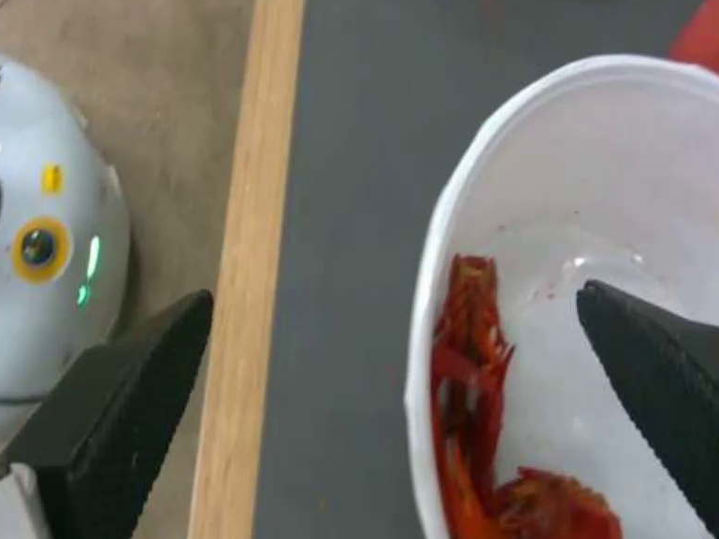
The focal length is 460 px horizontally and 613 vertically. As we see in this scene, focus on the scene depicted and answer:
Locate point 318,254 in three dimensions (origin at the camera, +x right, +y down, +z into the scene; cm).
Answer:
(-2.4, -0.6, 25.9)

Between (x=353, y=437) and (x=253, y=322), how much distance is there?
0.233 ft

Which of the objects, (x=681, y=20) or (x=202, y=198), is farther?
(x=202, y=198)

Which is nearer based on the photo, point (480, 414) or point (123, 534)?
point (123, 534)

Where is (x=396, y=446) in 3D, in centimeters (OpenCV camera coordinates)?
(2.0, 7.0, 24.0)

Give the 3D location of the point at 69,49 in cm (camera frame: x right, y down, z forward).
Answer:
(-72.4, -41.1, 110.7)

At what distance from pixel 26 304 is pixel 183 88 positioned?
557 mm

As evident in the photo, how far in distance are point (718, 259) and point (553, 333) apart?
8.6 cm

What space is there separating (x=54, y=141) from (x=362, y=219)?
774mm

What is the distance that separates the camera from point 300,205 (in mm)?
264

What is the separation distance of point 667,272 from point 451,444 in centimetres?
14.6

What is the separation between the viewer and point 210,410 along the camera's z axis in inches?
9.25

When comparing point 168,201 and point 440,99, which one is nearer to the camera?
point 440,99

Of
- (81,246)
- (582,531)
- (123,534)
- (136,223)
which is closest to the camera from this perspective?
(123,534)

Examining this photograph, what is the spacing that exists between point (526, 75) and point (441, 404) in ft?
0.58

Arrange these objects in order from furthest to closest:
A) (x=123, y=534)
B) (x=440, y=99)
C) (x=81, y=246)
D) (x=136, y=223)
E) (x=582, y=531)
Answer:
(x=136, y=223) > (x=81, y=246) > (x=440, y=99) > (x=582, y=531) > (x=123, y=534)

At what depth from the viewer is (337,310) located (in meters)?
0.25

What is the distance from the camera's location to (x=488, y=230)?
10.27 inches

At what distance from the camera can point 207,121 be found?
43.68 inches

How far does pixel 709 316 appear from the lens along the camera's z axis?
0.815ft

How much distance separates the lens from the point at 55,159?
2.575 feet

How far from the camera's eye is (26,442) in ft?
0.24

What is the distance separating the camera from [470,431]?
0.24 meters
